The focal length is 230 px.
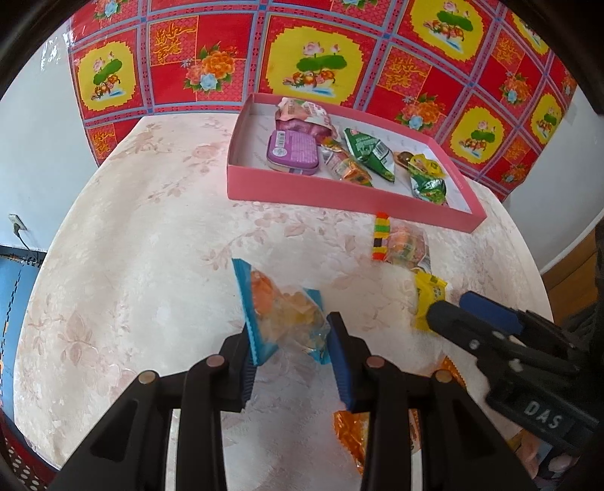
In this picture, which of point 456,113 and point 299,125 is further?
point 456,113

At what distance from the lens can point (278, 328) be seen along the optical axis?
0.098 m

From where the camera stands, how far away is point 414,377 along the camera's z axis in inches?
2.76

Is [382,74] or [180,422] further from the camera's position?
[382,74]

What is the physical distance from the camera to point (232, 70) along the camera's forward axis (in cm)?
20.9

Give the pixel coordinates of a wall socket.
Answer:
(17, 221)

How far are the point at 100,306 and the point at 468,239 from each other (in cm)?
35.3

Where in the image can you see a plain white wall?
[33,124]

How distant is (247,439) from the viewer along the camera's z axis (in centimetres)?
9.1

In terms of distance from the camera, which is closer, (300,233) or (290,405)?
(290,405)

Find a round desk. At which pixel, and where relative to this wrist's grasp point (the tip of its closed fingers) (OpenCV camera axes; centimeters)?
(124, 242), offset (-12.1, -4.5, 0.4)

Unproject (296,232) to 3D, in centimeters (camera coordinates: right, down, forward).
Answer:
(0.3, -1.8, 16.8)

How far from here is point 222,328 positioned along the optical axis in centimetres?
12.1

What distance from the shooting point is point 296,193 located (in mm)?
171

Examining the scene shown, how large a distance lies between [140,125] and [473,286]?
43.0cm

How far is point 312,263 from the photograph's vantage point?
0.512 feet

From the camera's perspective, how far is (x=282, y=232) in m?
0.165

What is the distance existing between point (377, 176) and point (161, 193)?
21.4cm

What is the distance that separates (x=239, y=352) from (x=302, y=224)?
0.372 ft

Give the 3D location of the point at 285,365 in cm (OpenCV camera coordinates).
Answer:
(-0.4, 6.0, 11.7)
